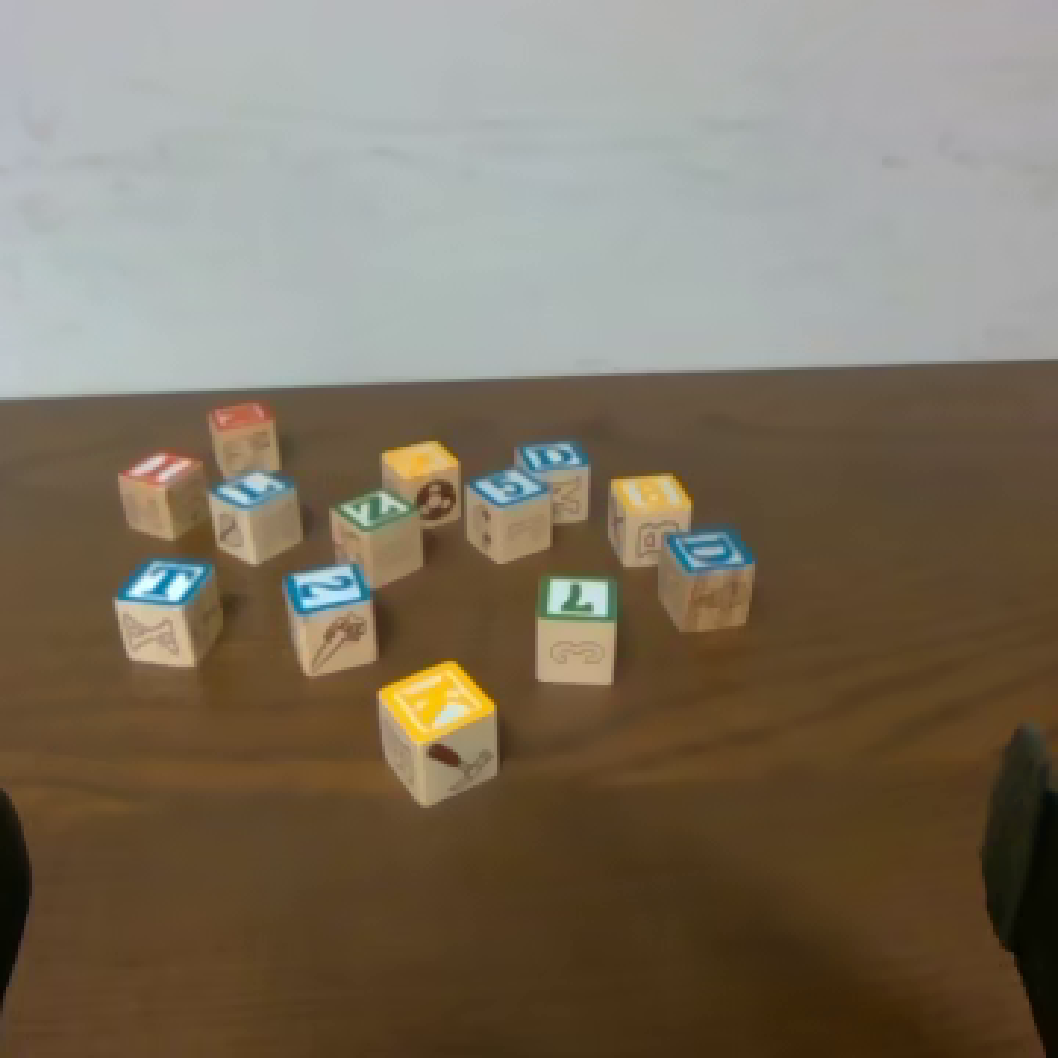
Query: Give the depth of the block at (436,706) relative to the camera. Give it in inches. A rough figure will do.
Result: 12
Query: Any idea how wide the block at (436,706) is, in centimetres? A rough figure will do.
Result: 4
